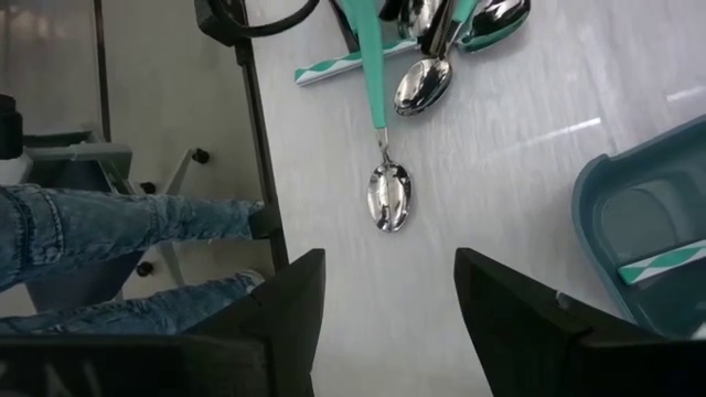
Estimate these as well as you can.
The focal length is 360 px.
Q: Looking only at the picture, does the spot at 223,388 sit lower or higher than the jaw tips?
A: In the picture, the spot at 223,388 appears lower than the jaw tips.
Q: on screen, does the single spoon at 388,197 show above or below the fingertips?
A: In the 2D image, the single spoon at 388,197 is above the fingertips.
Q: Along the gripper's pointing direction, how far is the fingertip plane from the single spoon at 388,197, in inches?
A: The single spoon at 388,197: 7in.
